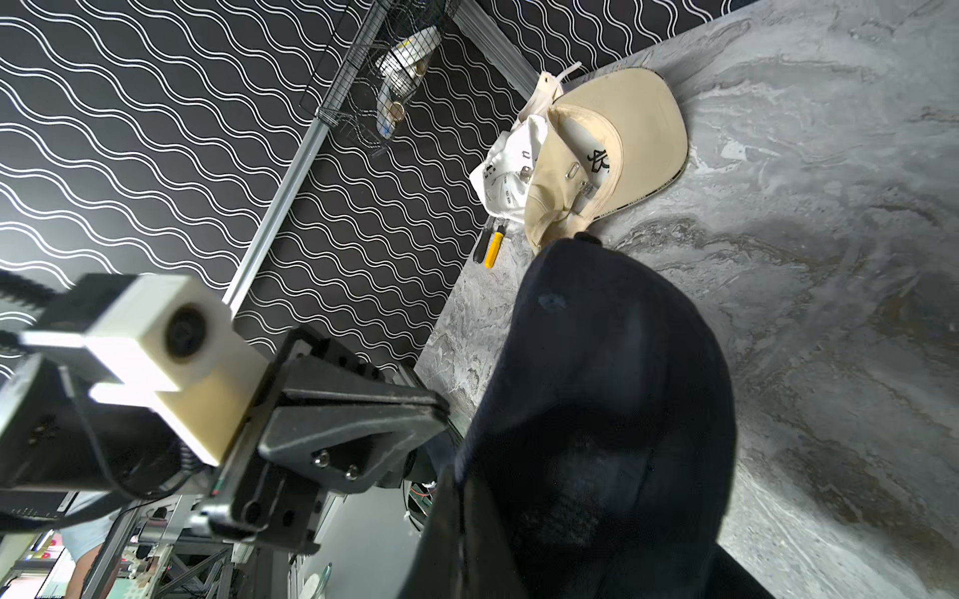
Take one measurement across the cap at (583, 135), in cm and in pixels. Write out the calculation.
Actual size ~ 17.3 cm
Edge pixels: (563, 96), (621, 208)
Size in pixels = sqrt((621 - 563)**2 + (208 - 96)**2) = 126 px
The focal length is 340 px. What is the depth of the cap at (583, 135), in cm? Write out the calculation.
Depth = focal length * actual size / size in pixels = 340 * 17.3 / 126 = 46.7 cm
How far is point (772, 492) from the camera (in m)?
0.261
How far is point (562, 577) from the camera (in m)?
0.081
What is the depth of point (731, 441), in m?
0.097
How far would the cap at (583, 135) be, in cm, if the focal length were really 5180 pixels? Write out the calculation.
Depth = focal length * actual size / size in pixels = 5180 * 17.3 / 126 = 711.2 cm
